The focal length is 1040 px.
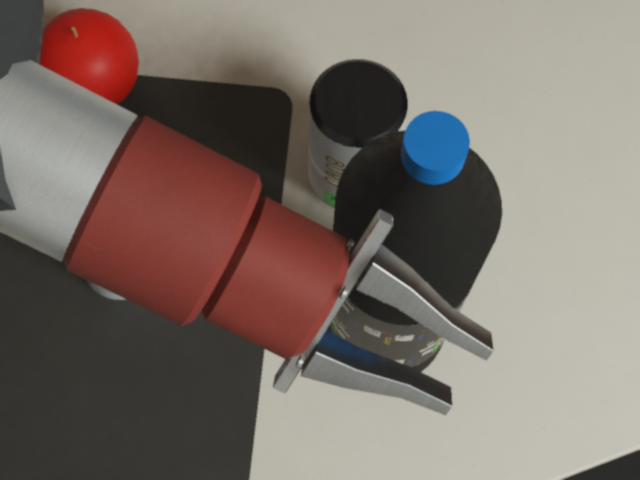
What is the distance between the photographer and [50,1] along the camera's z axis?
2.807 feet

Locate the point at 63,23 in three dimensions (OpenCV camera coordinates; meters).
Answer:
(-0.188, -0.159, 0.766)

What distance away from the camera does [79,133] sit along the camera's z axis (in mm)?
354

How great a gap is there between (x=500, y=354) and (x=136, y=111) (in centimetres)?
33.7

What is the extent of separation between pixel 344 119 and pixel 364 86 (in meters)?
0.03

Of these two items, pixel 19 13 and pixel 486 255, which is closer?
pixel 19 13

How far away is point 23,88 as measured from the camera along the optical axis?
0.35 metres

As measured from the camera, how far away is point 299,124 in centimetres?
82.1

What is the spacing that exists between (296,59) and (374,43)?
0.07 m

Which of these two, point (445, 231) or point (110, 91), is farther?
point (110, 91)

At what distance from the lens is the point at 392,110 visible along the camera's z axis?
690mm

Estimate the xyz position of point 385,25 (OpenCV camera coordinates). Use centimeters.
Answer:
(5.3, -17.5, 85.3)

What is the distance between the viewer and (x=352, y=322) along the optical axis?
2.112 feet

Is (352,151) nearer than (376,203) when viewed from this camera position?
No

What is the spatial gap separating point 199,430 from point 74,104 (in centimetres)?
41.8

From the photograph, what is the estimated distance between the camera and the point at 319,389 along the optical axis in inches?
29.48

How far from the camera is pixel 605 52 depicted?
0.85m
